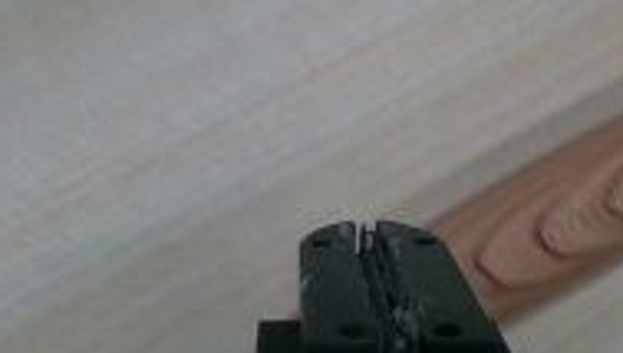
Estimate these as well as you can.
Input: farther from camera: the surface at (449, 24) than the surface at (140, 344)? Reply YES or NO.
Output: YES
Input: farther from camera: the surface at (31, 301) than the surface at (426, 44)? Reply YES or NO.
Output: NO
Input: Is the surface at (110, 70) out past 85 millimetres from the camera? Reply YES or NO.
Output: YES
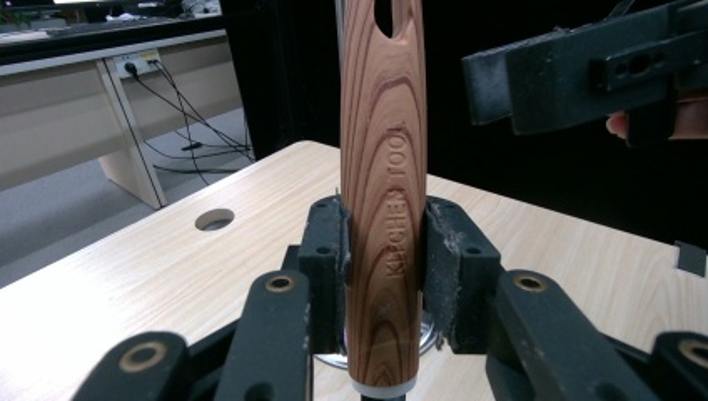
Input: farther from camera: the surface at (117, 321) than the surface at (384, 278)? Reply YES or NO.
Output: YES
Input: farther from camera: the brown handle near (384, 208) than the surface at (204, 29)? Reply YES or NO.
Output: NO
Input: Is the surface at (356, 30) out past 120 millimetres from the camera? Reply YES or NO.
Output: NO
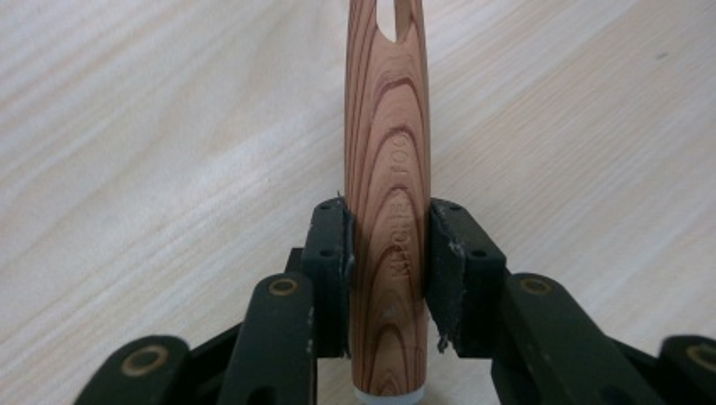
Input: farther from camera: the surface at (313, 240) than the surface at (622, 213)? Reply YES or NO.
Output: NO
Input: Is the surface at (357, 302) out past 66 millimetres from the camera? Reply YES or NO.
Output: YES
